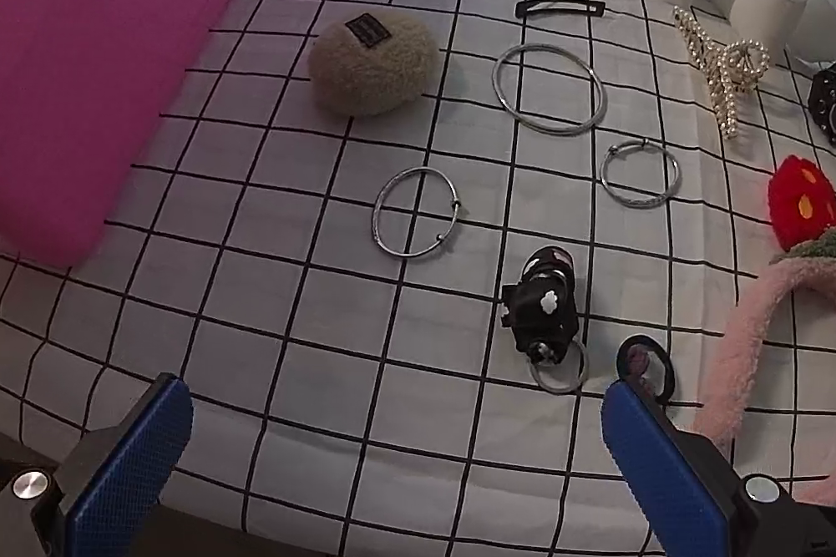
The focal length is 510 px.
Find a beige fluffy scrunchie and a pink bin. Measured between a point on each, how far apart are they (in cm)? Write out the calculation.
Beige fluffy scrunchie: at (374, 66), depth: about 26.0 cm
Pink bin: at (6, 9), depth: about 13.7 cm
Difference in the image plane: about 13.6 cm
Depth difference = 26.0 - 13.7 = 12.3 cm
Distance = sqrt(difference in the image plane^2 + depth difference^2) = sqrt(13.6^2 + 12.3^2) = 18.3 cm
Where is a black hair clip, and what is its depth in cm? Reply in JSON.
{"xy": [559, 2], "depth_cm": 33.4}
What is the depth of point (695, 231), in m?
0.26
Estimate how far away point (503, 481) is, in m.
0.21
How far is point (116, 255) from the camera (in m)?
0.26
